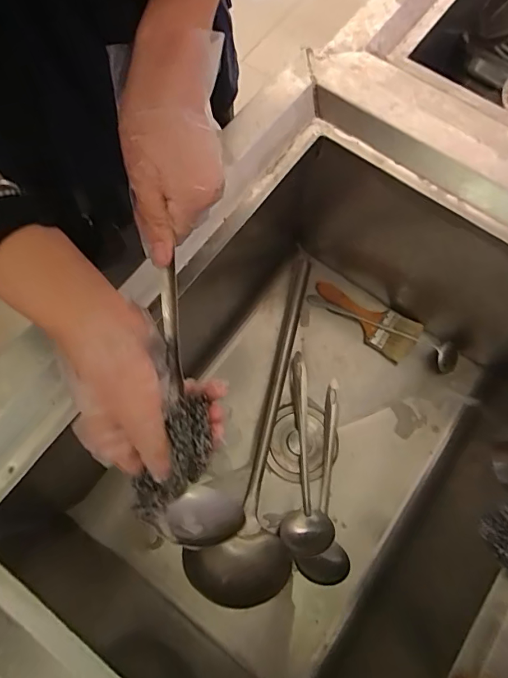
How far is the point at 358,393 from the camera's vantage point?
2.256 ft

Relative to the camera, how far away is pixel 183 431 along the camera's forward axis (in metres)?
0.262

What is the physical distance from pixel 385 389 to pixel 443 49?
0.616 metres

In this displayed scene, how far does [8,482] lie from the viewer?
38.5cm

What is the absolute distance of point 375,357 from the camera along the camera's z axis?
708 mm

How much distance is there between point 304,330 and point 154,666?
0.483 m

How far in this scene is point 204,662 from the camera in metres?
0.548

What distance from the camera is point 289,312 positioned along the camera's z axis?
27.35 inches

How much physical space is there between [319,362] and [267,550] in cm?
27.9

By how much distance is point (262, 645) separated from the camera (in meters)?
0.570

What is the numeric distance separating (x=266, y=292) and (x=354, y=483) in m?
0.316

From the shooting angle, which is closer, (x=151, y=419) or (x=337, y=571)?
(x=151, y=419)

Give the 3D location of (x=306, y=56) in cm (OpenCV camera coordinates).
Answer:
(6.3, -33.9, 53.7)

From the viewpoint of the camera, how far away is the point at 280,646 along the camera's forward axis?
1.869 feet

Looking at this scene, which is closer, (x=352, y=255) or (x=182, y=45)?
(x=182, y=45)

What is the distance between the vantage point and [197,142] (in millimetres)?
266

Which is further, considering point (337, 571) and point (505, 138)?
point (337, 571)

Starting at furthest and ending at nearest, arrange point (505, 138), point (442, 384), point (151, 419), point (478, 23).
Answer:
point (478, 23), point (442, 384), point (505, 138), point (151, 419)

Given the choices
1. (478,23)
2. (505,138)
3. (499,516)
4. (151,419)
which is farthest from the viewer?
(478,23)

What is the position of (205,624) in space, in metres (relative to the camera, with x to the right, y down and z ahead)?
(-0.062, 0.366, 0.573)

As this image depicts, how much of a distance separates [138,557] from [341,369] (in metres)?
0.387

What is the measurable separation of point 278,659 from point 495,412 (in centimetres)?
44.9

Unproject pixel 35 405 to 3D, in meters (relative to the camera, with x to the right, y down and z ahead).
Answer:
(-0.195, 0.059, 0.400)
